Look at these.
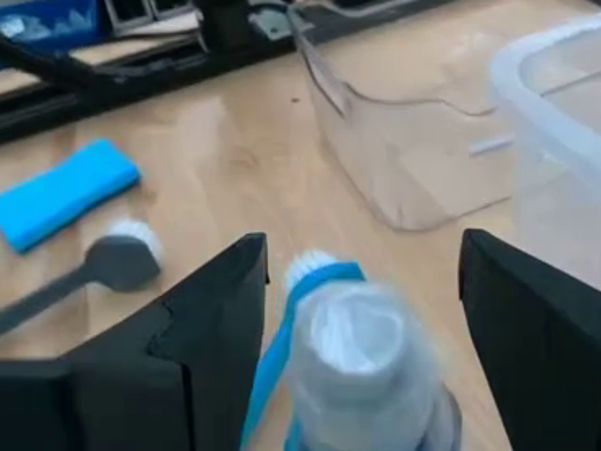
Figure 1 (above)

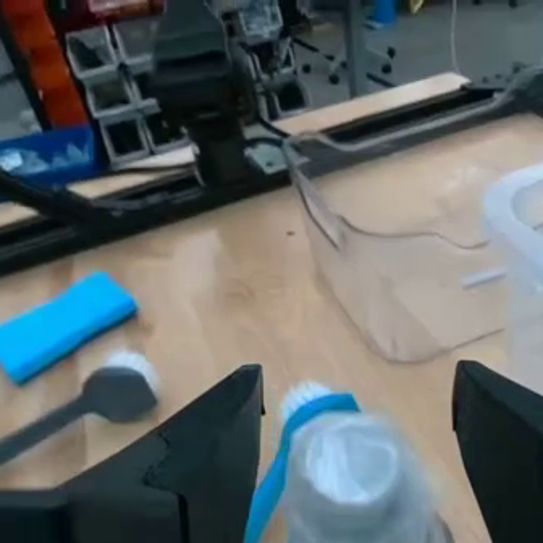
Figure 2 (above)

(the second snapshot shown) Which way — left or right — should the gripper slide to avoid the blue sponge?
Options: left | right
right
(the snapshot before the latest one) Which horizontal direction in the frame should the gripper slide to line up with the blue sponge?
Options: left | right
left
